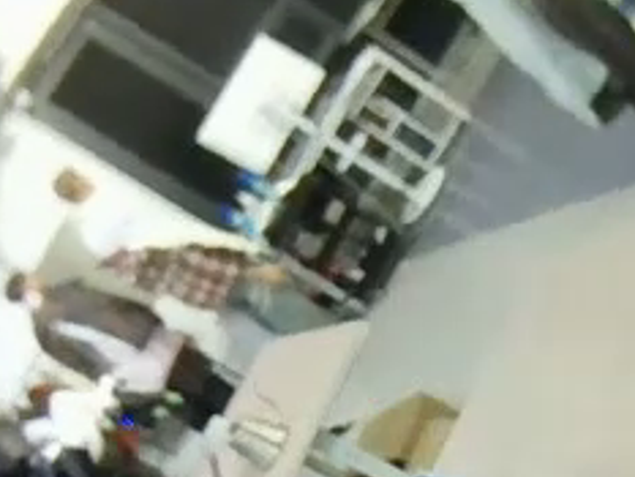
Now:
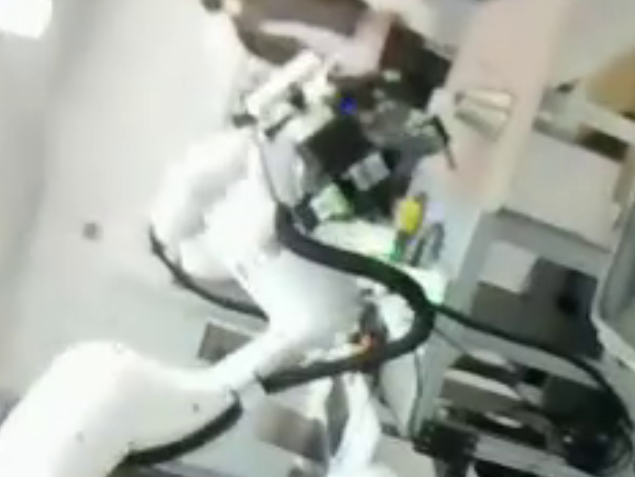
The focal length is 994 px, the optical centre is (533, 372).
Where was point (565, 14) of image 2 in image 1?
[349, 358]
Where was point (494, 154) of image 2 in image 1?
out of view
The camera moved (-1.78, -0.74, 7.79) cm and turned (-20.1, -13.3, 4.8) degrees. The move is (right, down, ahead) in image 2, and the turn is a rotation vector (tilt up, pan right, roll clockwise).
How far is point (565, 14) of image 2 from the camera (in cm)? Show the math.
Same point in image 1: (349, 358)
Lens distortion: too large to triangulate
Depth ~ 232.6 cm
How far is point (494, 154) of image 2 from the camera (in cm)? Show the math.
Same point in image 1: out of view, so can't triangulate
Depth ~ 236.3 cm
